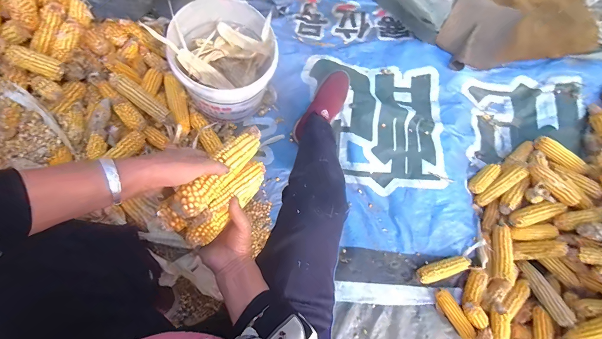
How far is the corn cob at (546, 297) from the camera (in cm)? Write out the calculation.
Opposite edges: (520, 261), (572, 326)
Physical span ~ 24.8 cm
Span in the image = sqrt((572 - 520)**2 + (326 - 261)**2) = 83 px
Focal length ~ 290 px
Distance = focal length * physical span / span in the image = 290 * 24.8 / 83 = 86.7 cm
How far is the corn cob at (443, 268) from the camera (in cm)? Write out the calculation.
Opposite edges: (417, 278), (470, 260)
Physical span ~ 17.0 cm
Span in the image = sqrt((470 - 417)**2 + (278 - 260)**2) = 56 px
Distance = focal length * physical span / span in the image = 290 * 17.0 / 56 = 88.0 cm
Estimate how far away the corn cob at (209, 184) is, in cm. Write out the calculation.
Opposite edges: (176, 209), (260, 131)
Physical span ~ 18.1 cm
Span in the image = sqrt((260 - 176)**2 + (209 - 131)**2) = 115 px
Distance = focal length * physical span / span in the image = 290 * 18.1 / 115 = 45.6 cm
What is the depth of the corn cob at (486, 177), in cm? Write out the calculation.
Opposite edges: (471, 192), (499, 164)
Physical span ~ 13.2 cm
Span in the image = sqrt((499 - 471)**2 + (192 - 164)**2) = 40 px
Distance = focal length * physical span / span in the image = 290 * 13.2 / 40 = 95.7 cm
